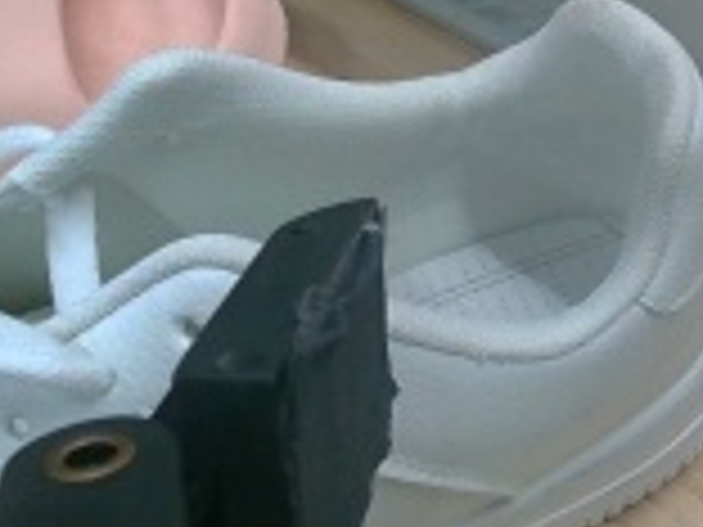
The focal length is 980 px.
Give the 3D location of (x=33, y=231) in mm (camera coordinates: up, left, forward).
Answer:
(6, 55, 190)

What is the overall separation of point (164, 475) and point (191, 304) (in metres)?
0.086

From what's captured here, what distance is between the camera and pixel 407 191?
0.227m

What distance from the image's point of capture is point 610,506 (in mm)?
213

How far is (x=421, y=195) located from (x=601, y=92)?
0.174ft

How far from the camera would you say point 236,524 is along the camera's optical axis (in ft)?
0.246

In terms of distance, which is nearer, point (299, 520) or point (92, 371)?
point (299, 520)

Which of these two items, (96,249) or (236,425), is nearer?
(236,425)

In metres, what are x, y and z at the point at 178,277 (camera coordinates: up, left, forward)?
(-0.002, 0.025, 0.154)

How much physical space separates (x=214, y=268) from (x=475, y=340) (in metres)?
0.044

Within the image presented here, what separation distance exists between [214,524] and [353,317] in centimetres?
2.1

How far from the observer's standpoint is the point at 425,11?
345 millimetres

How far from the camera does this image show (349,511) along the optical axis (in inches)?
3.39

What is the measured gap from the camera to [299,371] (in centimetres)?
7.5

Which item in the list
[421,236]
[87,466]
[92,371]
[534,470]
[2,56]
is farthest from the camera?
[2,56]

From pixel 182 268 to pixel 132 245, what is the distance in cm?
5.0

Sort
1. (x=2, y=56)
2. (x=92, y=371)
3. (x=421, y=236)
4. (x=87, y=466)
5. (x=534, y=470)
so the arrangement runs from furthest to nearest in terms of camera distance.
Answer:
(x=2, y=56) > (x=421, y=236) > (x=534, y=470) > (x=92, y=371) > (x=87, y=466)

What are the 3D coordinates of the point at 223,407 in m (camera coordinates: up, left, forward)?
(-0.010, 0.009, 0.073)

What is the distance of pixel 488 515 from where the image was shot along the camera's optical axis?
0.192 meters

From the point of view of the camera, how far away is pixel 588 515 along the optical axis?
21.2 cm

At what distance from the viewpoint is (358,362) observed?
0.089m

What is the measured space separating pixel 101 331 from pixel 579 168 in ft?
0.368
